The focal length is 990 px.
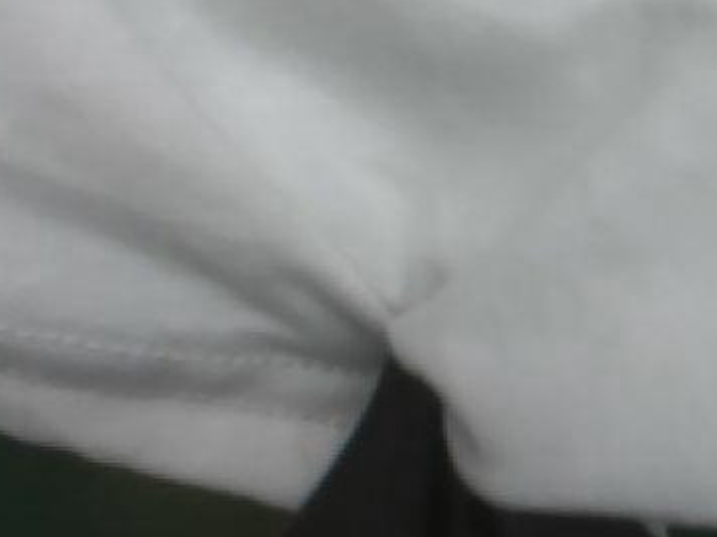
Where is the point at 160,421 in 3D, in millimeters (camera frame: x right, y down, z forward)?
(-24, 18, 126)

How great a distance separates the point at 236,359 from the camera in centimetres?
12.3

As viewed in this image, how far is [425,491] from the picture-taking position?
0.09 m

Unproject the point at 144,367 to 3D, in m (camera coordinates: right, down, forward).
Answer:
(-0.025, 0.011, 0.123)

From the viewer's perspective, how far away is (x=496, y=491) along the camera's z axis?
0.09m

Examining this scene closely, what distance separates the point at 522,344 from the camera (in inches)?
4.37

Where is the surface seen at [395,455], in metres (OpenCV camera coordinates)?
(0.004, 0.017, 0.094)

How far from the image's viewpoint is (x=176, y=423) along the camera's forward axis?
12.6 cm

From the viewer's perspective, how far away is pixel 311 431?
0.13 metres

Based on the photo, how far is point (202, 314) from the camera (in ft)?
0.40

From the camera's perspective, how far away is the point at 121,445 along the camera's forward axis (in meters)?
0.13

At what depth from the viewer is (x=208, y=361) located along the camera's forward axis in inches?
4.85
